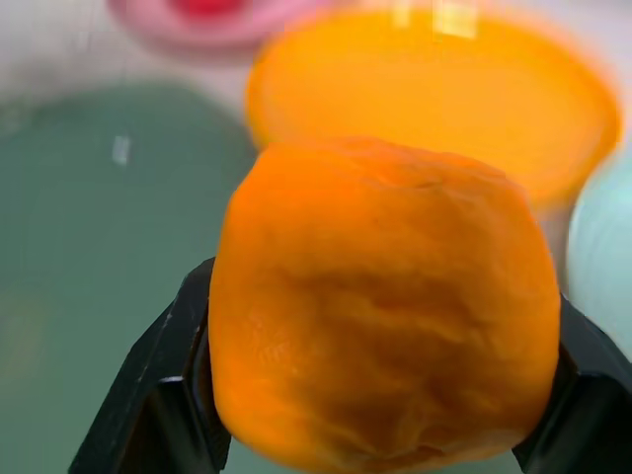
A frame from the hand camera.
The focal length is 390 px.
Input: Camera distance of the orange at (x=380, y=315)?
Output: 5.5cm
Input: Which one's further back, point (x=306, y=350) or point (x=588, y=155)?
Output: point (x=588, y=155)
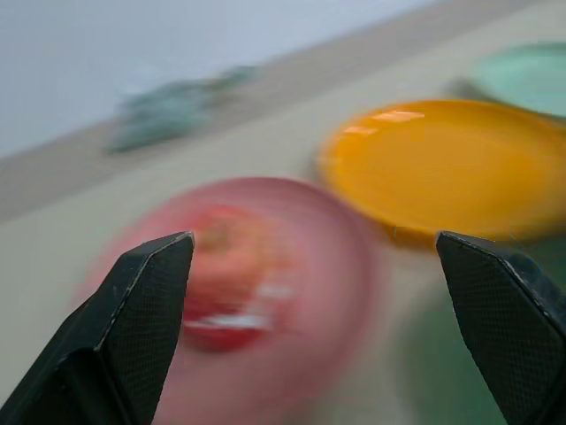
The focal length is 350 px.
Input: Camera distance of the apple at (x=231, y=275)?
Output: 22.9cm
Input: Which one's further back, point (x=450, y=266) or point (x=369, y=215)?
Output: point (x=369, y=215)
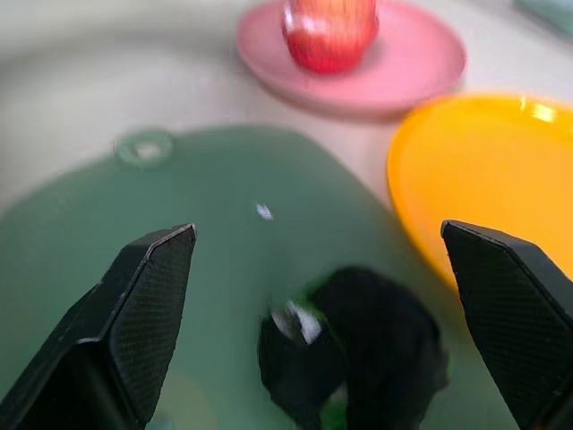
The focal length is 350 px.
Input: Camera distance of the dark lumpy fruit at (x=358, y=359)?
Output: 14.1cm
Input: Which one's further back, point (x=372, y=24) or point (x=53, y=178)?
Output: point (x=372, y=24)
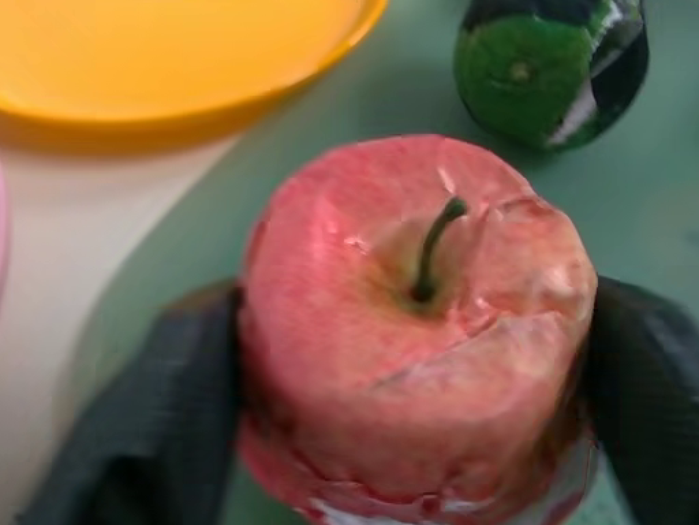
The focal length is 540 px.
Input: Camera distance of point (x=534, y=469)?
Output: 7.9cm
